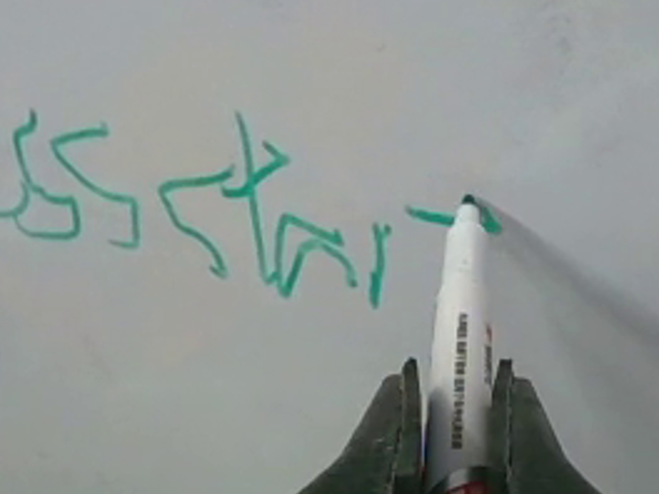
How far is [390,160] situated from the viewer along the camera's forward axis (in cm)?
20.8

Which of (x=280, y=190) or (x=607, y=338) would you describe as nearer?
(x=607, y=338)

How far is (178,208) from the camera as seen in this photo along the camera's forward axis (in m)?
0.252

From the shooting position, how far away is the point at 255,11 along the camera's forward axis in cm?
20.5

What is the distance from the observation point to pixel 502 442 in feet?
0.390

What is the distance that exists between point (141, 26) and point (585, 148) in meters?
0.102

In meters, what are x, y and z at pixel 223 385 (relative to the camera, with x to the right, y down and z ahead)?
(-0.029, 0.039, 0.287)

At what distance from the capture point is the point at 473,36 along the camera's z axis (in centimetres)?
18.1

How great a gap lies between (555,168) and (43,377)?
208mm

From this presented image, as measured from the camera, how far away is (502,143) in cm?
19.1

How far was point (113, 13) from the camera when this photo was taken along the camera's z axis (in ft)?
0.743

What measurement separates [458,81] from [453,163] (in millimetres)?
19

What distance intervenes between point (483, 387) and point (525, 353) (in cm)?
8.3

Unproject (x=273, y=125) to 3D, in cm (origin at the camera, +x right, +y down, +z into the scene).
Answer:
(-1.1, -2.6, 22.0)

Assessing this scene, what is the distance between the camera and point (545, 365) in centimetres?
21.8

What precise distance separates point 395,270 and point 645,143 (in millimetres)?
71

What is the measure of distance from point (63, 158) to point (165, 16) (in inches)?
2.43

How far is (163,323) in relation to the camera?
0.284 metres

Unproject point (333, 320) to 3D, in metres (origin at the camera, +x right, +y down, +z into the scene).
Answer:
(0.002, 0.018, 0.247)
